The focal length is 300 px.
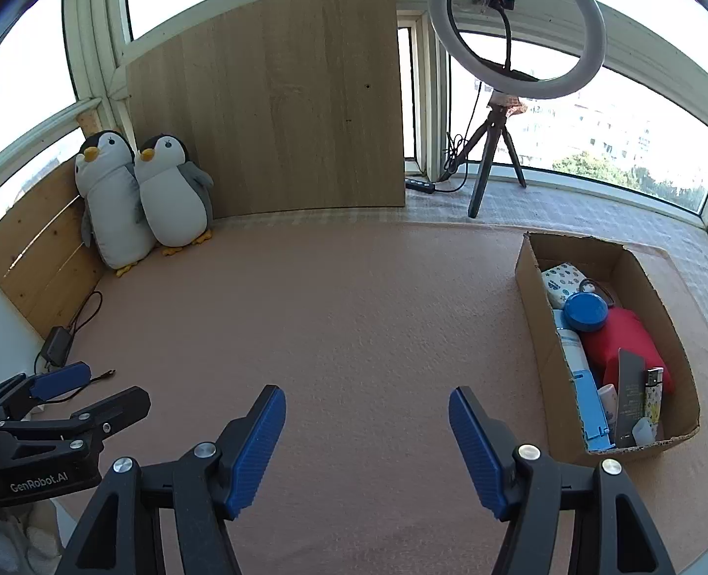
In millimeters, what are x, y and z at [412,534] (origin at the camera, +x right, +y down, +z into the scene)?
(43, 187, 172)

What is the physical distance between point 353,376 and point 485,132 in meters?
0.444

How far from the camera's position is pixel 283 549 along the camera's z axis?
0.170 meters

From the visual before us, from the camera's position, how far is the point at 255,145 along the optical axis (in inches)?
18.59

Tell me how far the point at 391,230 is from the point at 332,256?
0.100 metres

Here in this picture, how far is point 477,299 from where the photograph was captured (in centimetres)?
33.4

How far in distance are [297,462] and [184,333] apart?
0.232m

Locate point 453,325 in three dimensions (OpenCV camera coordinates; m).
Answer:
(0.107, 0.040, 0.312)

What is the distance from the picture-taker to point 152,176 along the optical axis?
0.409 m

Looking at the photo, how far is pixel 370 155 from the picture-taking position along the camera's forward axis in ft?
1.499

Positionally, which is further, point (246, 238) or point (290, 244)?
point (246, 238)

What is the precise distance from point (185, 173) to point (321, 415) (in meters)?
0.448

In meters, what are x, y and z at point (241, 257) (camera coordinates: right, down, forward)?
(-0.176, -0.049, 0.451)

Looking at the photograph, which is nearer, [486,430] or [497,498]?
[497,498]

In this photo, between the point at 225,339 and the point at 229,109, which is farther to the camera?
the point at 229,109

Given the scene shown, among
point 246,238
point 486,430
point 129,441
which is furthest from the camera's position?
point 246,238

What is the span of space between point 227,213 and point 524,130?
2.075 feet

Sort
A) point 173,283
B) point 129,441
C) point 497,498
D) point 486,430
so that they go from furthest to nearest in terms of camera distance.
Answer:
point 173,283 > point 129,441 > point 486,430 > point 497,498

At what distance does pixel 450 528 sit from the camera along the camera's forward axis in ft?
0.558

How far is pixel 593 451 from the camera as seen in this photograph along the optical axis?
5.39 inches

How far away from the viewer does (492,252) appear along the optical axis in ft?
1.278

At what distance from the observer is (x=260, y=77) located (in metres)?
0.400

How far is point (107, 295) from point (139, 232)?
13.8 cm
